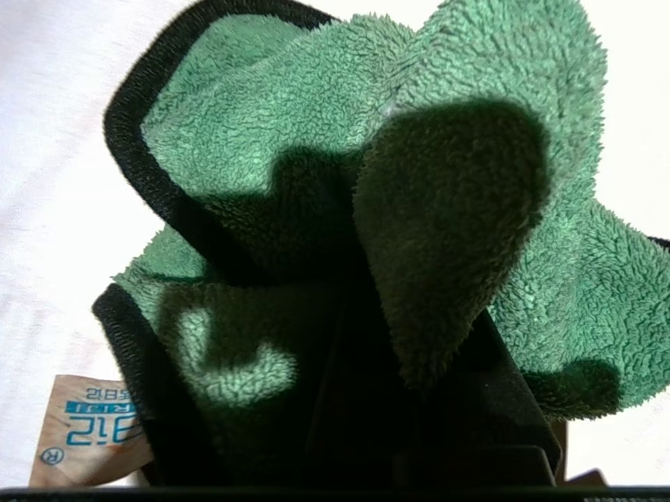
Query: Let me know the depth of the spot at pixel (162, 193).
Result: 134 mm
Query: How much distance separates the camera from the spot at pixel (225, 88)?
Result: 128 mm
Query: Find the distance between the spot at pixel (112, 393) and the camera.
Result: 148 mm
Query: Compute the depth of the spot at pixel (202, 153) in camera coordinates.
Result: 128 mm
Query: camera to the spot at pixel (116, 242) distance pls
Result: 143 mm
Query: What depth does the camera see the spot at pixel (174, 147) at?
Result: 132 mm
Query: If I drew a straight line from the spot at pixel (162, 193) to the spot at pixel (174, 147), how long would it be?
Result: 14 mm
Query: How far is the spot at pixel (202, 153) from the spot at pixel (135, 206)?
Result: 31 mm
